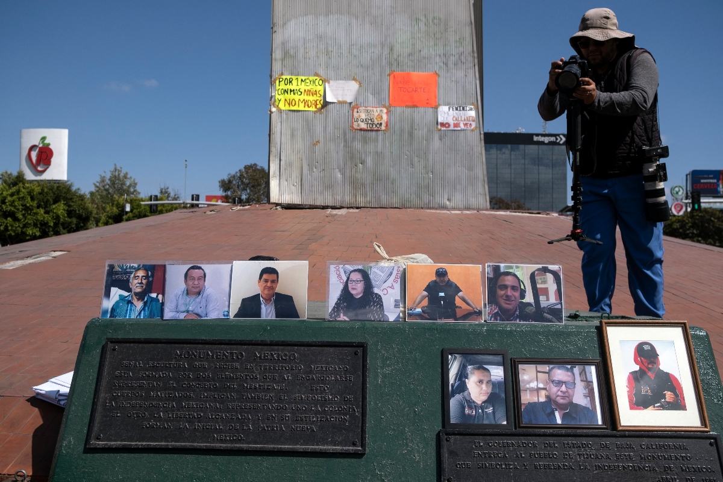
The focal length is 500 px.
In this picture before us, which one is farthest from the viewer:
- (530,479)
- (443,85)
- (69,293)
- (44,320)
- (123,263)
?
(443,85)

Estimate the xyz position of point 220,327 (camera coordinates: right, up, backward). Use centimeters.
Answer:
(-63, -39, -226)

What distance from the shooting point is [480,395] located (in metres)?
2.10

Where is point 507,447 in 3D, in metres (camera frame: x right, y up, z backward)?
(0.59, -0.83, -2.02)

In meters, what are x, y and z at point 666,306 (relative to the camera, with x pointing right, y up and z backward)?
(3.00, -0.64, -4.93)

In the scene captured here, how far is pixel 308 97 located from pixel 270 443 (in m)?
11.0

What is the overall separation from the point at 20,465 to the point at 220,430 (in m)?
1.05

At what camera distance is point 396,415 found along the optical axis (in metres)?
2.08

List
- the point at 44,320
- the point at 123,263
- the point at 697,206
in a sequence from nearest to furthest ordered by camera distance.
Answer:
the point at 123,263 < the point at 44,320 < the point at 697,206

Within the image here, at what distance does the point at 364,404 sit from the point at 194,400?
0.74 meters

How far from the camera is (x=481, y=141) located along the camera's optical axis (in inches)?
485

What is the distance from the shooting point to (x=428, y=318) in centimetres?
224

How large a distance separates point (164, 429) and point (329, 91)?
11.0 m

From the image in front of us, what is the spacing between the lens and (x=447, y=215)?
10883 mm

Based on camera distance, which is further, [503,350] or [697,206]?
[697,206]

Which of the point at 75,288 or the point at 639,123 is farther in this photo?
the point at 75,288

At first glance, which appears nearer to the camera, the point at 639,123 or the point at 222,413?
the point at 222,413

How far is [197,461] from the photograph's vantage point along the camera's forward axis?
2.05 m

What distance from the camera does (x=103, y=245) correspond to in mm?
7867

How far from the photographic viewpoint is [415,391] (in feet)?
6.91

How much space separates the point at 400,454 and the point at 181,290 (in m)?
1.23

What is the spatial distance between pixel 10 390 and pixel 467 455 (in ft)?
8.88

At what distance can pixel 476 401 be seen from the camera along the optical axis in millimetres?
2090
